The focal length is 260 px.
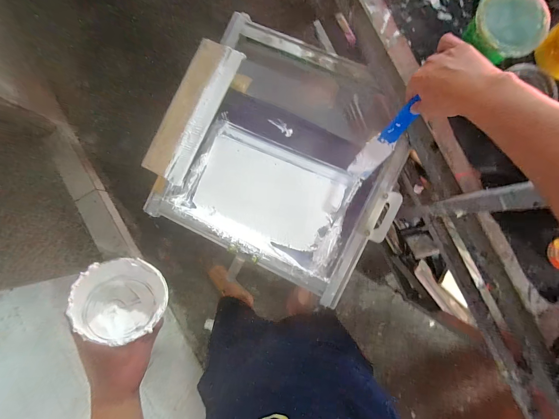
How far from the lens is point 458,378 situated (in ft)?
3.641

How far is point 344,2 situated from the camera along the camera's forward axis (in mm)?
585

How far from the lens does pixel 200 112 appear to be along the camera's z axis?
0.620 m

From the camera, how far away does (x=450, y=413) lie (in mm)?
1101

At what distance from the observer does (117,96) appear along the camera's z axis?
1175 millimetres

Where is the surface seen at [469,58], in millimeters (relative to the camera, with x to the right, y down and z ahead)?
(232, -184, 321)

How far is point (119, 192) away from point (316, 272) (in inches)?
39.98

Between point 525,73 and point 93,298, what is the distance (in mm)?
857

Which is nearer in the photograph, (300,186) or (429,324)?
(300,186)

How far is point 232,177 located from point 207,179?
0.062 m

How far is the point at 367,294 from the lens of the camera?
1222 millimetres

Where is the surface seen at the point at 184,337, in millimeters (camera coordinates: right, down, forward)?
(-435, 585, 1202)

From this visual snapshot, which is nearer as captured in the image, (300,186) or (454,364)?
(300,186)

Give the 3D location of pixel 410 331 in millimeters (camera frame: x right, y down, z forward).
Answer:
(603, 560, 1208)

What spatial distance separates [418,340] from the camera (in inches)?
47.05

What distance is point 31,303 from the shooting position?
686 mm

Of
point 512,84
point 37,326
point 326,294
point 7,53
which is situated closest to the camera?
point 512,84

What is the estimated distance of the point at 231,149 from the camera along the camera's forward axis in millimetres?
659

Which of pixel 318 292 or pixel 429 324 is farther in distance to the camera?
pixel 429 324

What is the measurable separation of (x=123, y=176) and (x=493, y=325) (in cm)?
140.7

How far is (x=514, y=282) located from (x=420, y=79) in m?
0.419

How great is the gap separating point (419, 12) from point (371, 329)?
3.893ft

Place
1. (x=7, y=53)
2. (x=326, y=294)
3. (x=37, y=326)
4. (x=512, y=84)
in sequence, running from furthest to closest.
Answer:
(x=7, y=53), (x=37, y=326), (x=326, y=294), (x=512, y=84)
